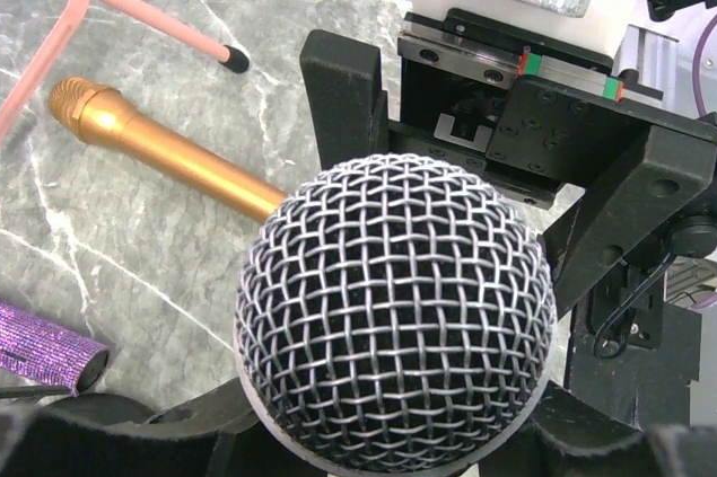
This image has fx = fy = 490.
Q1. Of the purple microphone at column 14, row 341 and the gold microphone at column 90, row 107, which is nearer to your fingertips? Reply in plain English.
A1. That's the purple microphone.

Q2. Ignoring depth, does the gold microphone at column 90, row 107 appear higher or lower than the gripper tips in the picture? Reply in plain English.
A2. In the picture, the gold microphone at column 90, row 107 appears higher than the gripper tips.

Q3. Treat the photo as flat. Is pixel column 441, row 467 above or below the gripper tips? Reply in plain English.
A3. Pixel column 441, row 467 appears below the gripper tips in the photo.

